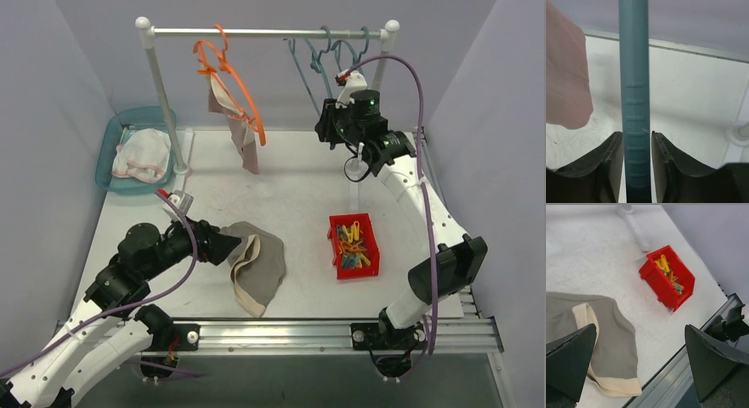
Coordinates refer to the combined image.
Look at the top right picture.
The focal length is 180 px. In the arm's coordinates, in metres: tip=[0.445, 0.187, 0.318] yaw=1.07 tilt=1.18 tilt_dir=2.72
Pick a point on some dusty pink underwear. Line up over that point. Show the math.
Dusty pink underwear: at (551, 78)
Where the gripper would land: (634, 132)
Gap right in the picture ≈ -0.172 m
Gap up in the picture ≈ 0.121 m
Picture right, in the arm's axes = (cos(yaw), sin(yaw)) = (cos(1.07), sin(1.07)) = (0.480, 0.877)
Picture up, in the arm's axes = (-sin(yaw), cos(yaw)) = (-0.877, 0.480)
Move = gap right × picture right + gap up × picture up = -0.172 × (0.480, 0.877) + 0.121 × (-0.877, 0.480) = (-0.189, -0.093) m
Goal = tip + move = (0.445, 0.187) + (-0.189, -0.093) = (0.256, 0.094) m
Distance to move = √((-0.189)² + (-0.093)²) = 0.211 m
Lined up to begin with (within 0.02 m)? 0.211 ≥ 0.02, so no
